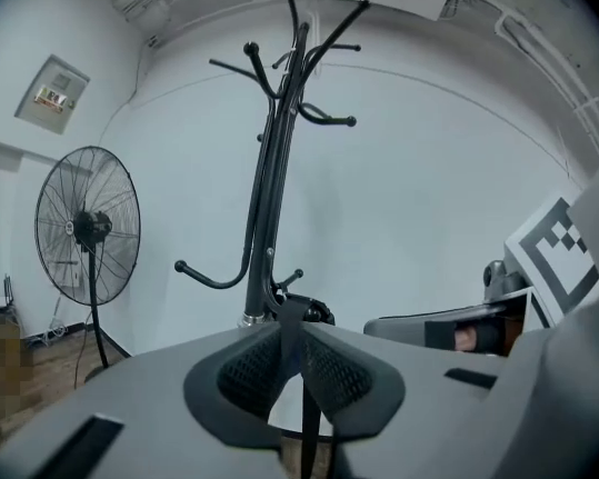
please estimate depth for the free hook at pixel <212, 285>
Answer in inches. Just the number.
10.6
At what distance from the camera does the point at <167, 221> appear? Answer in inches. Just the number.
32.3
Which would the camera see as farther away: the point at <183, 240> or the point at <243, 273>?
point at <183, 240>
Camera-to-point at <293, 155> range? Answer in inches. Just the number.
29.6
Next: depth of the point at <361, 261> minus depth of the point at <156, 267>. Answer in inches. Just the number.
-4.7
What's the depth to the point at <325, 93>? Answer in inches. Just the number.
30.0
